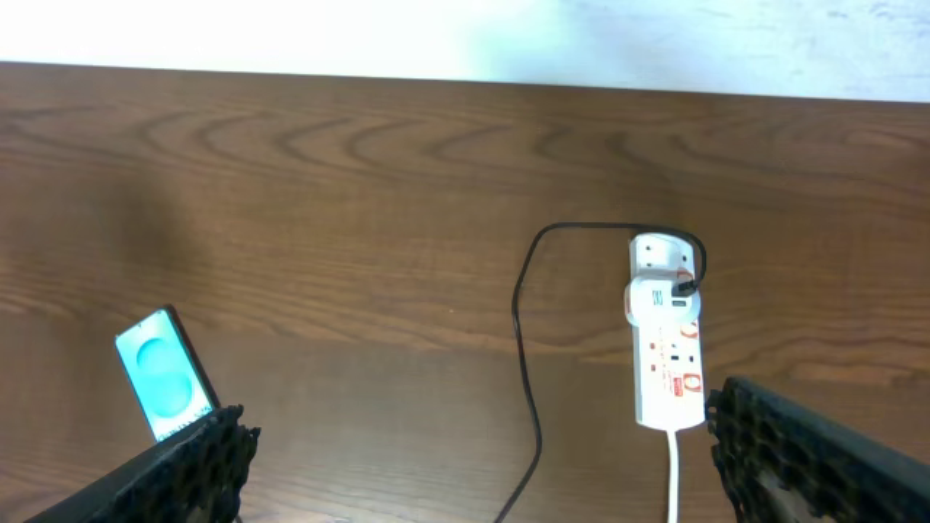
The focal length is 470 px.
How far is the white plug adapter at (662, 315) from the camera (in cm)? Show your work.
Physical size ≈ 20.4 cm
Endpoints: (659, 235), (668, 431)
Apparent size = sqrt((668 - 659)^2 + (431 - 235)^2) = 196 px
Distance from the camera = focal length * physical size / apparent size = 470 * 20.4 / 196 = 48.9 cm
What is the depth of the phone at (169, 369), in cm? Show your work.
Physical size ≈ 7.4 cm
Endpoints: (134, 387), (195, 357)
Apparent size = sqrt((195 - 134)^2 + (387 - 357)^2) = 68 px
Distance from the camera = focal length * physical size / apparent size = 470 * 7.4 / 68 = 51.1 cm
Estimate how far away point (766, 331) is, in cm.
51.2
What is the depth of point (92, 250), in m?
0.58
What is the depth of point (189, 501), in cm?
7.8
